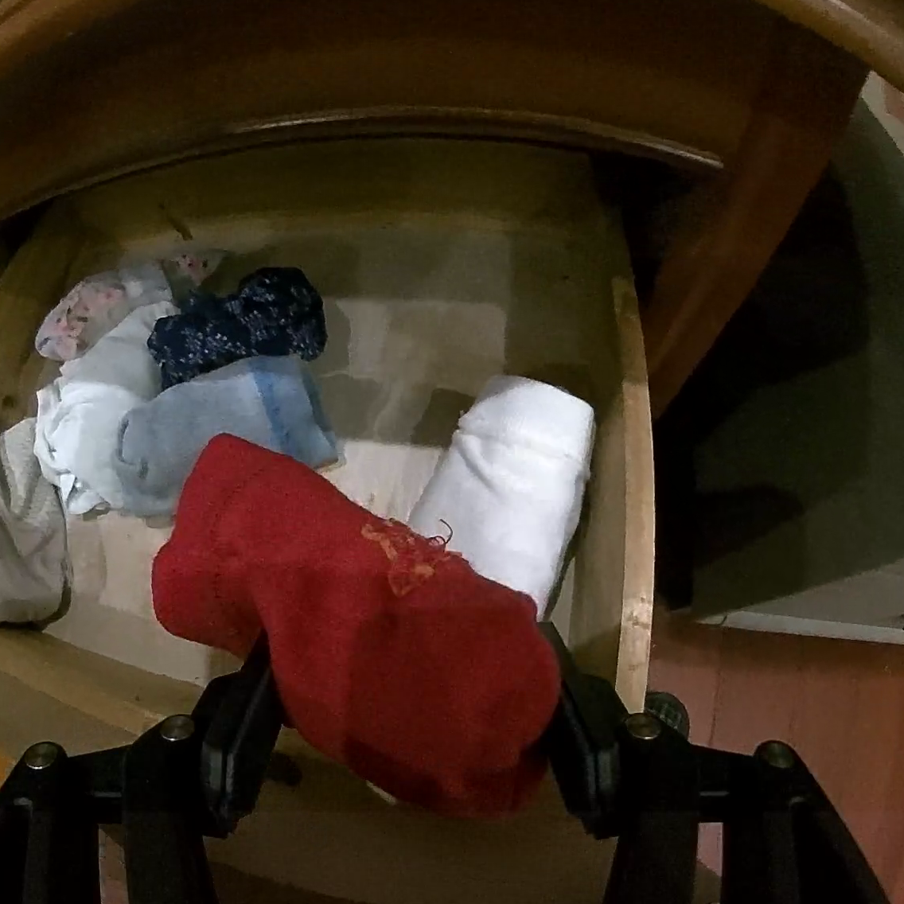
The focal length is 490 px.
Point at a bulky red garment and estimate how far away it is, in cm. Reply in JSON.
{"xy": [348, 617], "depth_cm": 9.0}
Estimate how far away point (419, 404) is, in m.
0.23
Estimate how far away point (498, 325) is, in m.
0.24
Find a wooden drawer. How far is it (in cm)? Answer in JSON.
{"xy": [635, 474], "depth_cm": 14.1}
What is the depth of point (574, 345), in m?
0.23
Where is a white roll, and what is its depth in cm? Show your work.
Position in the image: (514, 474)
Edge pixels: (448, 449), (579, 519)
Size in pixels = √((579 − 448)² + (519 − 449)²) = 149 px
Physical size ≈ 5.4 cm
Depth = focal length × physical size / size in pixels = 490 × 5.4 / 149 = 17.8 cm
